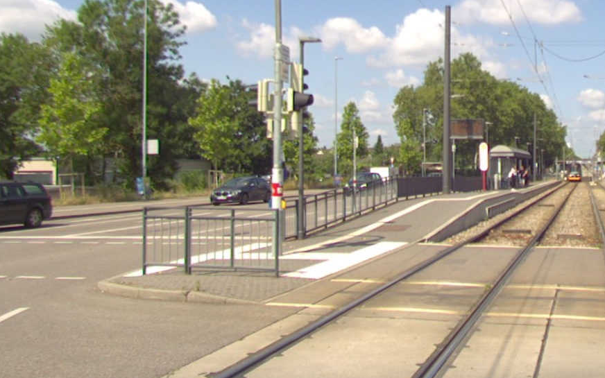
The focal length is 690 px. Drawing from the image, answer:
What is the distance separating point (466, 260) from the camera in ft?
38.4

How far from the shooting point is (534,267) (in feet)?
34.6

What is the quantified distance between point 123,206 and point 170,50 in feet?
101

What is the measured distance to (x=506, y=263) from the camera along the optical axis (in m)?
11.4

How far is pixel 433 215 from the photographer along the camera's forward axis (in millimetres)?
20191

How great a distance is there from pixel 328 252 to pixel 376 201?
9.31 meters

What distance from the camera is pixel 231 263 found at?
40.4ft

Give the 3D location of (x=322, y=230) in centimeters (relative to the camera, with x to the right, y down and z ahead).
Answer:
(57, 104, 1821)

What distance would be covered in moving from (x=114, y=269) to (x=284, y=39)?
4.83 m

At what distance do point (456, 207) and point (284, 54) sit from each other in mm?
10801

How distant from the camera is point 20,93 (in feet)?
211

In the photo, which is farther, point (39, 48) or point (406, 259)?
point (39, 48)

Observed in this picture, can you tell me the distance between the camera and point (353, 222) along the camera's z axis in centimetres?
1950

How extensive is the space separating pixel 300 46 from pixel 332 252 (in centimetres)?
525

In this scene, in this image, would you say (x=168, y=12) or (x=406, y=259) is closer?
(x=406, y=259)

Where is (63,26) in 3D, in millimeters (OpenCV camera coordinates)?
(-18274, -12492, 58313)

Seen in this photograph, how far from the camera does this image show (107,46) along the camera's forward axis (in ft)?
219

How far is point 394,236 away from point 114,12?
48632mm

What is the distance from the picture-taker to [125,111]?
61178 millimetres

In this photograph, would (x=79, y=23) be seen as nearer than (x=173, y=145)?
Yes

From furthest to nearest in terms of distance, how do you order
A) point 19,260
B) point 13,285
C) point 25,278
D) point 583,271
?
point 19,260 > point 25,278 > point 13,285 > point 583,271

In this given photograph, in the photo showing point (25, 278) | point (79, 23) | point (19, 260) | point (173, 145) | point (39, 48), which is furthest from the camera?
point (39, 48)

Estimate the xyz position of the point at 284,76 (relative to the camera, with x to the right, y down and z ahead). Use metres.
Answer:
(-0.29, -2.00, 12.88)
